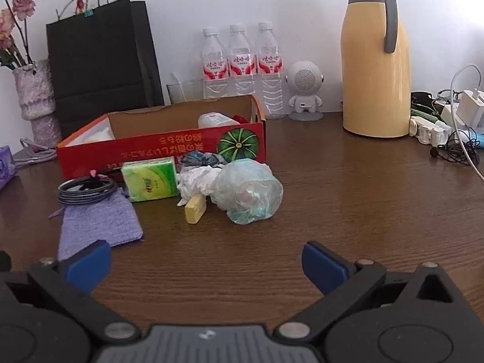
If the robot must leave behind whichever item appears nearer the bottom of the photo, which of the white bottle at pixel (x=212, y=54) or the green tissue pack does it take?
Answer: the white bottle
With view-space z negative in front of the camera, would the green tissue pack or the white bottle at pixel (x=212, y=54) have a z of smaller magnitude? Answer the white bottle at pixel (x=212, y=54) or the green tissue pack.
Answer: the green tissue pack
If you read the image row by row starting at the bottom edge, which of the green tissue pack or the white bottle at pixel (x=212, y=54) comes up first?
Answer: the green tissue pack
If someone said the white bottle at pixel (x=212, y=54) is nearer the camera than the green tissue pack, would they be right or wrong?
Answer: wrong
